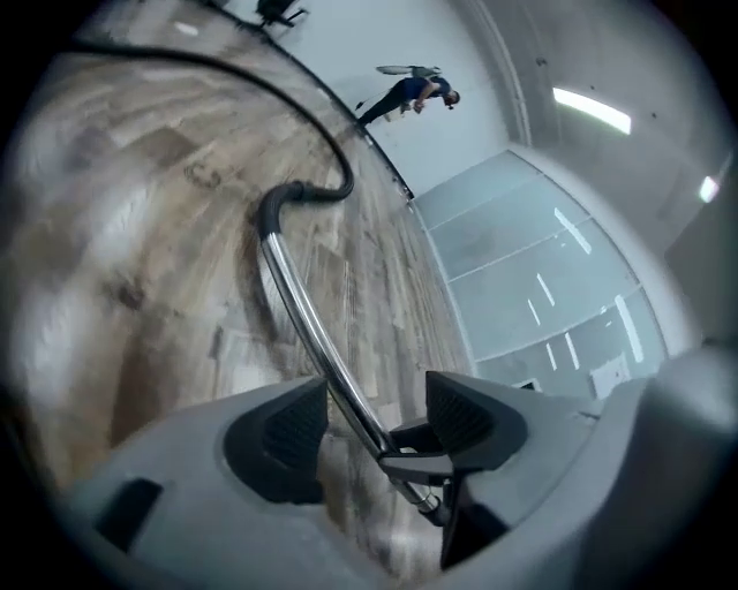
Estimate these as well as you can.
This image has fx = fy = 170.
Estimate, in the real 3D scene, the distance from the wand at (306, 323) to the point at (435, 369). A rough figure will do.
=> I get 704 millimetres.
distance from camera to the wand at (306, 323)? A rough figure will do.
=> It's 150 millimetres away.
Work out whether the point at (458, 261) or the point at (391, 156) is the more distant one.
=> the point at (391, 156)
Does the point at (435, 369) lie beyond 1000 millimetres of the camera? Write 1 for yes and 0 for no.
=> 0
Next, the distance between the point at (389, 388) and the point at (354, 266). A rough figure will do.
=> It's about 321 millimetres.
Estimate how far the point at (391, 156) lies from the point at (234, 360) in the physical scene. A rough figure will do.
=> My estimate is 3664 millimetres.
I want the one farther from the camera, the point at (389, 388) or the point at (389, 280).
=> The point at (389, 280) is the more distant one.
